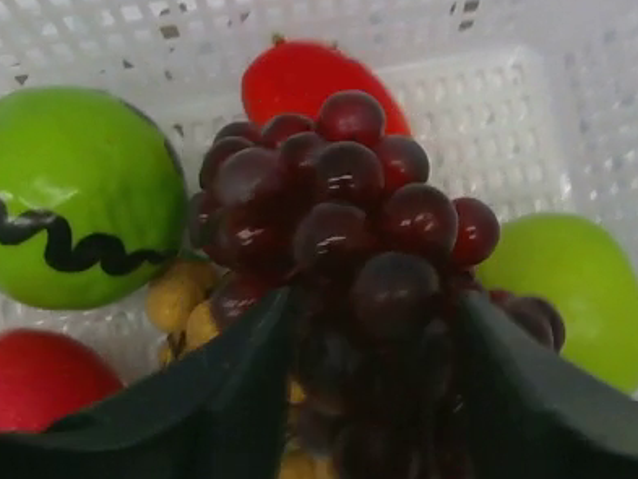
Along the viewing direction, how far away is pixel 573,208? The picture puts pixel 573,208 at a depth of 28.8 cm.
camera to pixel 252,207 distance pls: Pixel 252,207 sits 16.5 cm from the camera.
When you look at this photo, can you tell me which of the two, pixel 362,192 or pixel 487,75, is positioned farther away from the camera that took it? Of pixel 362,192 and pixel 487,75, the one farther from the camera is pixel 487,75.
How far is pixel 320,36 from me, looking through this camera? The range from the camera to pixel 320,36 is 27.3 cm.
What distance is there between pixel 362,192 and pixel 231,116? Straight-line distance, pixel 362,192 to pixel 231,116: 14.9 cm.
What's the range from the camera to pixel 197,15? The range from the camera to pixel 197,15 is 24.9 cm.
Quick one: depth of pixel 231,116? In this image, the depth of pixel 231,116 is roughly 29.5 cm.
